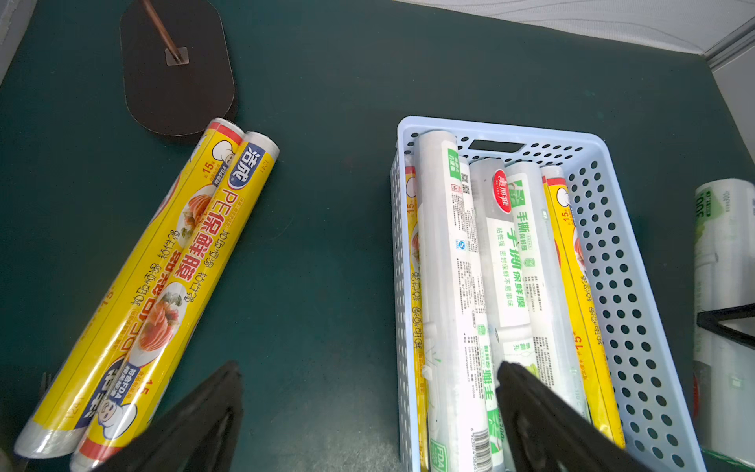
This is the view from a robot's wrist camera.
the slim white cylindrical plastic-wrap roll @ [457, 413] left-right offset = right by 2.6 inches
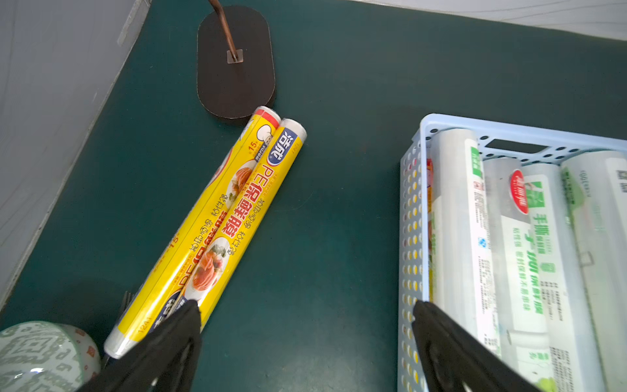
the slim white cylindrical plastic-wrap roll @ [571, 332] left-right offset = right by 10.2 inches
